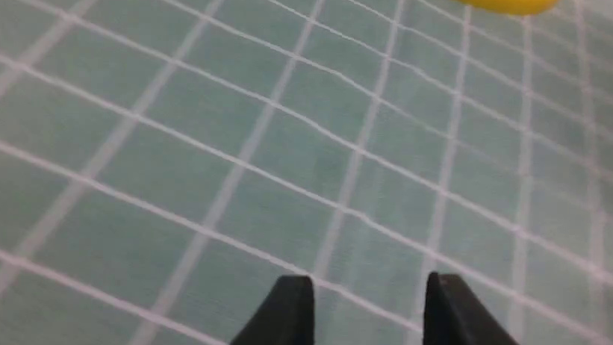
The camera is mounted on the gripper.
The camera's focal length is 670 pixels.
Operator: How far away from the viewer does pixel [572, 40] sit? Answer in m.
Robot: 0.48m
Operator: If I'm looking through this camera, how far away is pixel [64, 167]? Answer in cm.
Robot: 25cm
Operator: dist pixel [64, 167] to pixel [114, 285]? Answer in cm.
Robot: 5cm
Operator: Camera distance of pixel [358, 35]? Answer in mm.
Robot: 378mm
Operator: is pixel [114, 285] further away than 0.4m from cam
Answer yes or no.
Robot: No
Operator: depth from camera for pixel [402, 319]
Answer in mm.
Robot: 266mm
